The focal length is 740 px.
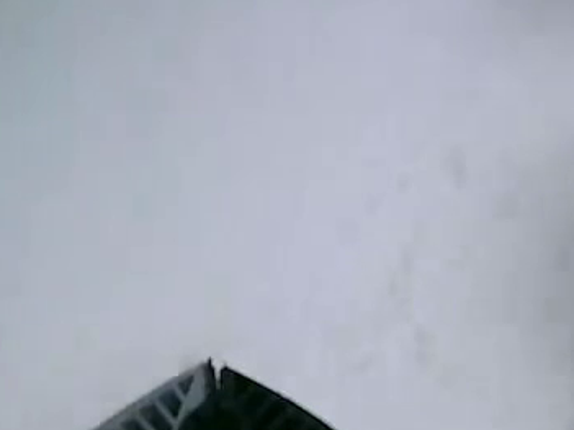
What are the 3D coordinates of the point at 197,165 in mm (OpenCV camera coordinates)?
(-36, -20, 295)

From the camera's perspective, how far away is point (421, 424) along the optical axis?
0.722ft

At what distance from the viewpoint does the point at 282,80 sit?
0.30 m

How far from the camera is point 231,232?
10.80 inches

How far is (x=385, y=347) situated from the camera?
0.23m

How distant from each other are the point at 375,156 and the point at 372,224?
0.03m

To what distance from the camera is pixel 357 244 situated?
0.25 m

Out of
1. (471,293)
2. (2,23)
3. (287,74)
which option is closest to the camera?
(471,293)

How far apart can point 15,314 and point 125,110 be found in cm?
9.9

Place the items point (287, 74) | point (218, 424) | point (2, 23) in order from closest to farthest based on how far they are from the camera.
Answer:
point (218, 424), point (287, 74), point (2, 23)

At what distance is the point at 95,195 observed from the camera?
30.7 centimetres

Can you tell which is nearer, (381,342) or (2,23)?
(381,342)

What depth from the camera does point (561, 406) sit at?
0.21m

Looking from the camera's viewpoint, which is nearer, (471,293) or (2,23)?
(471,293)

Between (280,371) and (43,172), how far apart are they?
0.15 m

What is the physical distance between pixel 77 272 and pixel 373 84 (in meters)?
0.14

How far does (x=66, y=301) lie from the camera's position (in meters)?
0.29

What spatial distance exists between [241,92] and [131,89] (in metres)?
0.06

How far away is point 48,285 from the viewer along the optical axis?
0.967 ft

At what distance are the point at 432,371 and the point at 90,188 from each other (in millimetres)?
163

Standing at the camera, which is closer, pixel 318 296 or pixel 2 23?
pixel 318 296

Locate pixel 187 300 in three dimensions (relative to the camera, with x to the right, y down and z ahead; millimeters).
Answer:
(-36, 31, 268)

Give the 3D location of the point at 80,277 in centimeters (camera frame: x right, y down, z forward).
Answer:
(-8.2, 2.5, 29.1)
